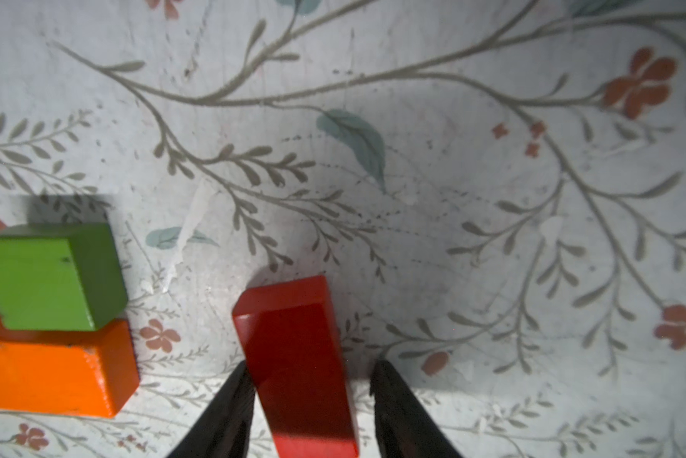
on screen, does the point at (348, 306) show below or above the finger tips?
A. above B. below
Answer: A.
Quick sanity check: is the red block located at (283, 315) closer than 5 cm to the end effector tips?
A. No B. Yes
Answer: B.
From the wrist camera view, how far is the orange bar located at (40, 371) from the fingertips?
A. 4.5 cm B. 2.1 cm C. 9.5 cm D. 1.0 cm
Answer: C.
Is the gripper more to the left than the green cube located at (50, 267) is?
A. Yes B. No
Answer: B.
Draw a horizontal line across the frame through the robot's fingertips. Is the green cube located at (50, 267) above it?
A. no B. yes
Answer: B.
